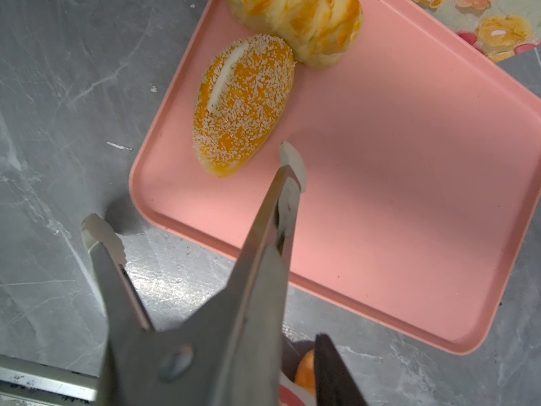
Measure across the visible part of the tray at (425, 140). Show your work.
Actual size ≈ 27.1 cm
Opposite edges: (294, 285), (416, 5)
Size in pixels = sqrt((416 - 294)^2 + (285 - 5)^2) = 305 px
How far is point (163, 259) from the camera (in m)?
0.234
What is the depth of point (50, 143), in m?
0.214
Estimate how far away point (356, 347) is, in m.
0.277
